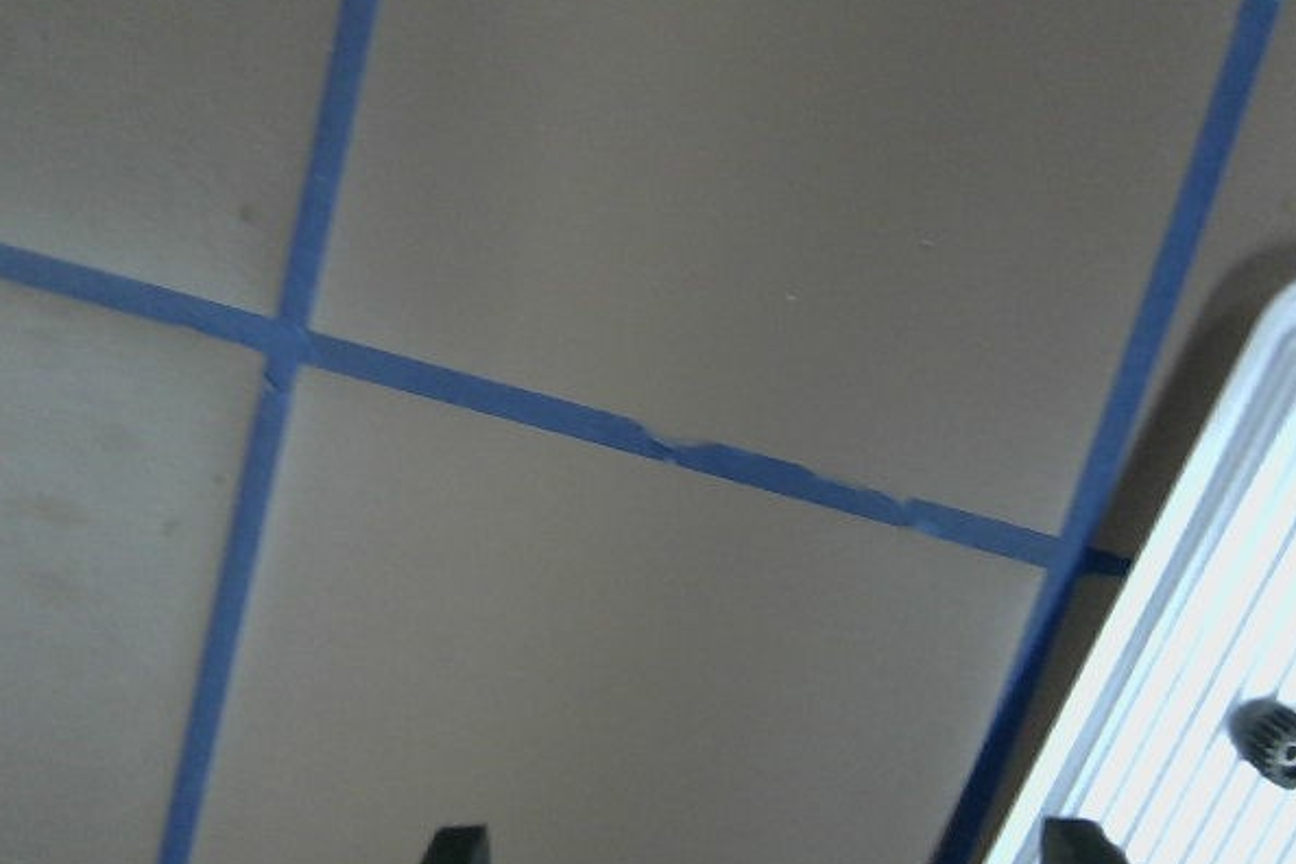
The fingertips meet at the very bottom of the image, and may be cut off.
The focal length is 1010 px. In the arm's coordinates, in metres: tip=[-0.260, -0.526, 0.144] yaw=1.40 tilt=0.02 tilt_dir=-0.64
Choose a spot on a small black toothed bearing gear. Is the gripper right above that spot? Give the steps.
Small black toothed bearing gear: at (1288, 751)
Spot straight below the gripper: (730, 615)
Error right in the image ≈ 0.169 m
Error up in the image ≈ -0.045 m
Image right, in the arm's axes = (cos(yaw), sin(yaw)) = (cos(1.40), sin(1.40)) = (0.170, 0.985)
Image up, in the arm's axes = (-sin(yaw), cos(yaw)) = (-0.985, 0.170)
Move = error right × image right + error up × image up = 0.169 × (0.170, 0.985) + (-0.045) × (-0.985, 0.170) = (0.073, 0.159) m
Goal = tip + move = (-0.260, -0.526) + (0.073, 0.159) = (-0.187, -0.367) m
Length of the move = √(0.073² + 0.159²) = 0.175 m
Lined up (within 0.02 m)? 0.175 ≥ 0.02, so no
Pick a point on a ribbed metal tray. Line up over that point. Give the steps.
Ribbed metal tray: at (1251, 594)
Spot straight below the gripper: (730, 615)
Error right in the image ≈ 0.156 m
Error up in the image ≈ 0.004 m
Image right, in the arm's axes = (cos(yaw), sin(yaw)) = (cos(1.40), sin(1.40)) = (0.170, 0.985)
Image up, in the arm's axes = (-sin(yaw), cos(yaw)) = (-0.985, 0.170)
Move = error right × image right + error up × image up = 0.156 × (0.170, 0.985) + 0.004 × (-0.985, 0.170) = (0.023, 0.154) m
Goal = tip + move = (-0.260, -0.526) + (0.023, 0.154) = (-0.237, -0.372) m
Length of the move = √(0.023² + 0.154²) = 0.156 m
Already lined up (within 0.02 m)? 0.156 ≥ 0.02, so no
